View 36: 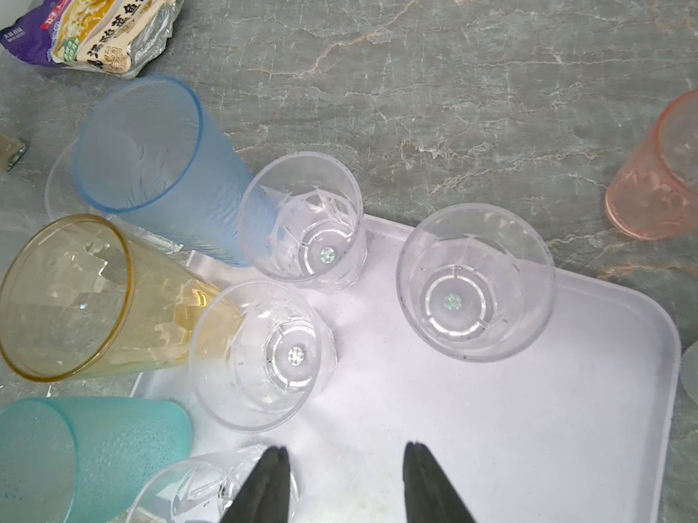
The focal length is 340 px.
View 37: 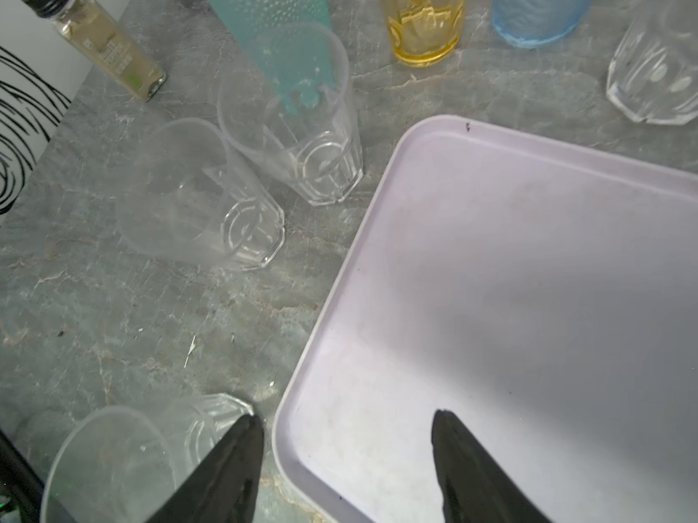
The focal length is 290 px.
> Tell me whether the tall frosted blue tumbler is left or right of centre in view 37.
right
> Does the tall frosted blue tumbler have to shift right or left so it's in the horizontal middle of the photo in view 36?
right
